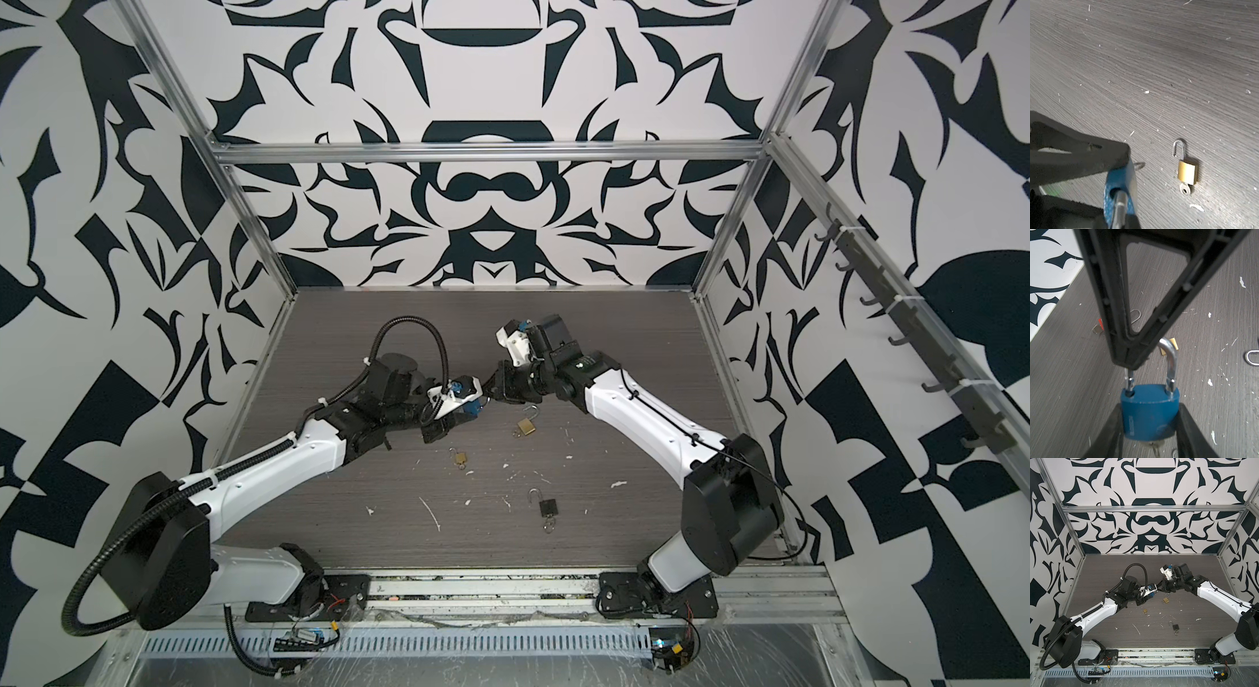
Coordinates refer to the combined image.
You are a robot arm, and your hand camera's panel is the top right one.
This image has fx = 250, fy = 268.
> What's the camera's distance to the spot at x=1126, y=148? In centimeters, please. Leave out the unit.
13.7
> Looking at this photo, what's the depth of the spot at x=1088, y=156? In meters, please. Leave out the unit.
0.128
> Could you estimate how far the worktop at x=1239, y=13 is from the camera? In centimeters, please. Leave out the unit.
25.1
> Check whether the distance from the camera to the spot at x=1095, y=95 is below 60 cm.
yes
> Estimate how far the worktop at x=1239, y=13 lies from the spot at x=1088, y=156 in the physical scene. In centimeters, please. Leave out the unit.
20.7
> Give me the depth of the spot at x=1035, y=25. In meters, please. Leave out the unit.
0.502
